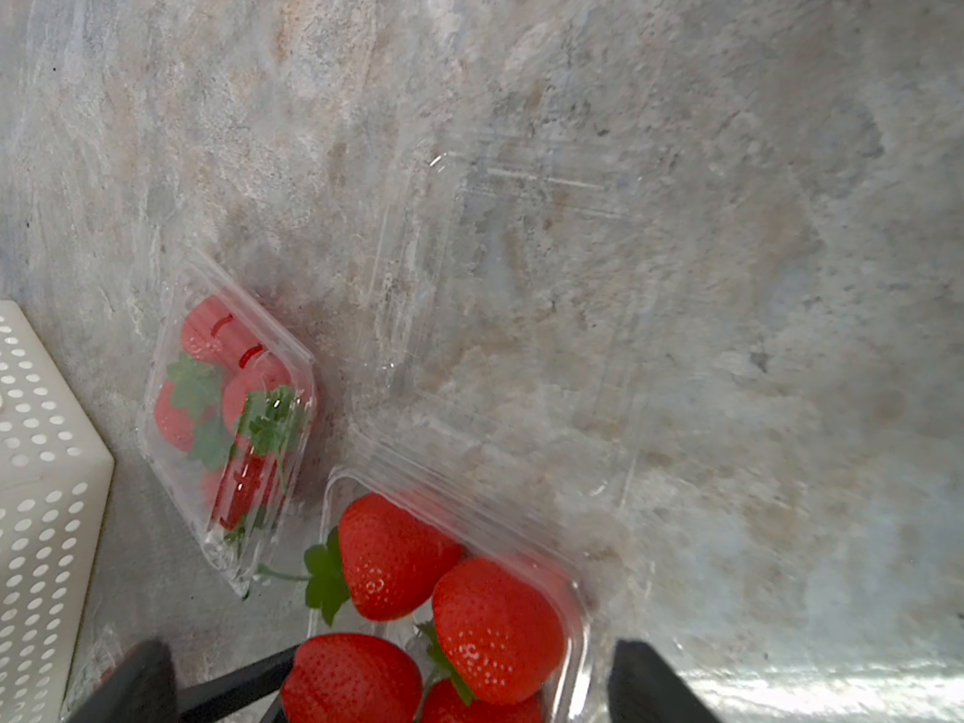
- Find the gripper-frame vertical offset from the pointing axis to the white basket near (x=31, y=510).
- Down 172mm
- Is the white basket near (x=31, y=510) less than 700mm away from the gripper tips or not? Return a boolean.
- True
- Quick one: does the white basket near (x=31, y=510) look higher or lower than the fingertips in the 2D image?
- Higher
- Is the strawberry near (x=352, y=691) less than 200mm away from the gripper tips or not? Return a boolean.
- True
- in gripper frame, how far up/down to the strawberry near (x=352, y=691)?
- Down 92mm
